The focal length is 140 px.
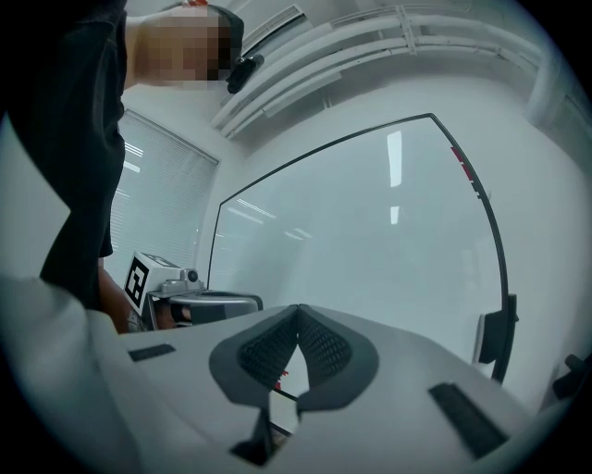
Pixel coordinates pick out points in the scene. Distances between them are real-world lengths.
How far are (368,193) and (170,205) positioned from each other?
131.5 centimetres

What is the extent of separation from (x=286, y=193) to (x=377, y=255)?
15.53 inches

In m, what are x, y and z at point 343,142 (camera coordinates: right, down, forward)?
(0.171, -0.342, 0.446)

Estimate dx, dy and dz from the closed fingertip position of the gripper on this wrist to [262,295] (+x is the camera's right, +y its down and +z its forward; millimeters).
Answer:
(-121, 170, 372)

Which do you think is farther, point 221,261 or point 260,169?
point 260,169

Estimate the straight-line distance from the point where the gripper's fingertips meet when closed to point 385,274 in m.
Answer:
0.282

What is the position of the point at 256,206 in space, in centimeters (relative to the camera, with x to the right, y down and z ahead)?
(-19.0, -13.1, 63.4)

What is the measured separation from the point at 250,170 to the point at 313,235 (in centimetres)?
132.1

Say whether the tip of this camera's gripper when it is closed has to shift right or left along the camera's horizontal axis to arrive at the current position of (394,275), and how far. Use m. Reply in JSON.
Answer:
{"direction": "right", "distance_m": 0.230}

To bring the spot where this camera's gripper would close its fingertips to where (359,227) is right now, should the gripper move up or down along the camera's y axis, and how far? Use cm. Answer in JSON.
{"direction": "up", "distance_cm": 7.3}

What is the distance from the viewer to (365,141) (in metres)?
0.396

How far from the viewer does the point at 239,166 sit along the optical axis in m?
1.481

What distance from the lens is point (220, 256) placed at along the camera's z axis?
2.375ft

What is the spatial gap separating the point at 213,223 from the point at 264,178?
808 mm

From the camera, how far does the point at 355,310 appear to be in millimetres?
301

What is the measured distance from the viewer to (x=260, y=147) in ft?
4.789

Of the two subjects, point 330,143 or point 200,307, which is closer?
point 200,307

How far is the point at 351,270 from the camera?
33.4cm

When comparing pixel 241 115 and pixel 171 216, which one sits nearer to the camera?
pixel 171 216

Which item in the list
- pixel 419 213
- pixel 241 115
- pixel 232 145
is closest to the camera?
pixel 419 213

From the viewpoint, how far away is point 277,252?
1.597 ft

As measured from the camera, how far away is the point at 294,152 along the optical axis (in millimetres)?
1054

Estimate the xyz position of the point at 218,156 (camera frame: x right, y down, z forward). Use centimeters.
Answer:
(-83.9, -83.2, 126.6)

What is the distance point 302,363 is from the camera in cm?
31.4

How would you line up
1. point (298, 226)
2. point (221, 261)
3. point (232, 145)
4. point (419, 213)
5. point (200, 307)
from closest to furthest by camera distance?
1. point (200, 307)
2. point (419, 213)
3. point (298, 226)
4. point (221, 261)
5. point (232, 145)

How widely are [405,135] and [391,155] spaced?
0.098 meters

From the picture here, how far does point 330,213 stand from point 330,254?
122 mm
